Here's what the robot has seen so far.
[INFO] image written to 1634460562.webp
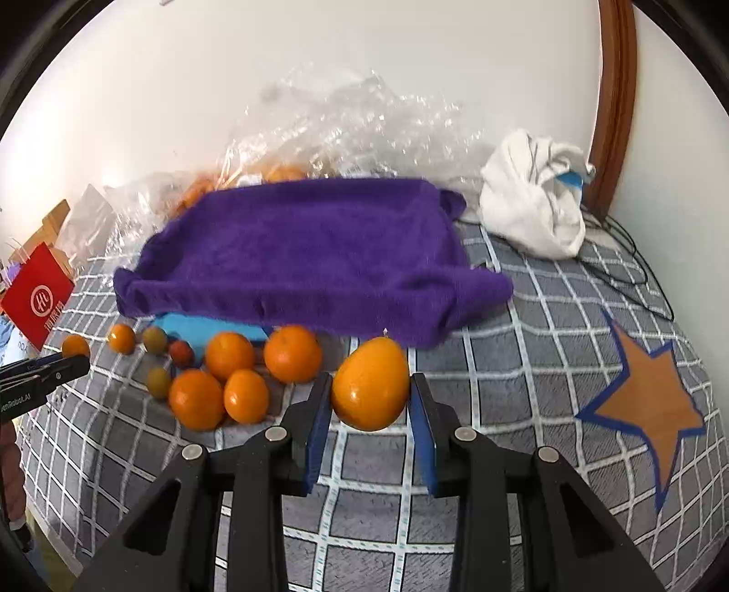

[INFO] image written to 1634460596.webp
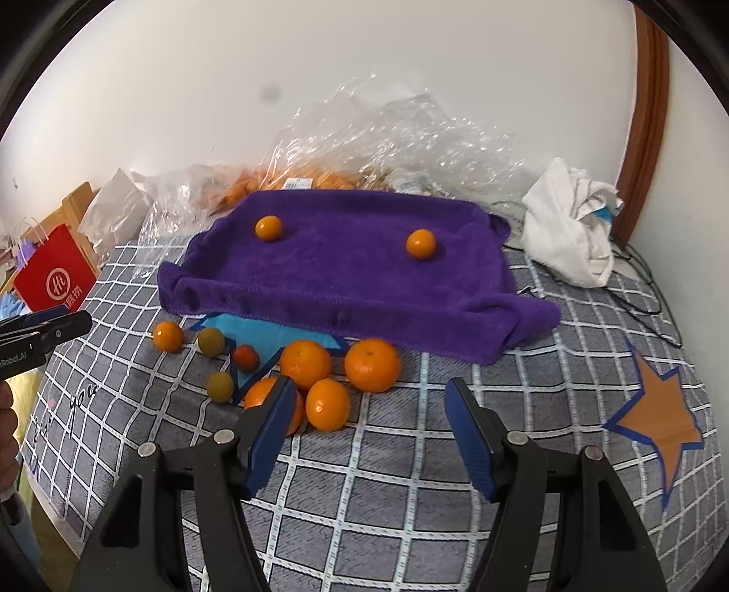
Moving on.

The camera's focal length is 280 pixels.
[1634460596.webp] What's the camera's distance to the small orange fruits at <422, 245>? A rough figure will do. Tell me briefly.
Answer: Somewhere near 288 mm.
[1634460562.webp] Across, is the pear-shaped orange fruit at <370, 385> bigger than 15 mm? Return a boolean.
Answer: true
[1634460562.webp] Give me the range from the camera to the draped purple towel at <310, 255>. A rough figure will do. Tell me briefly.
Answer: 278 mm from the camera.
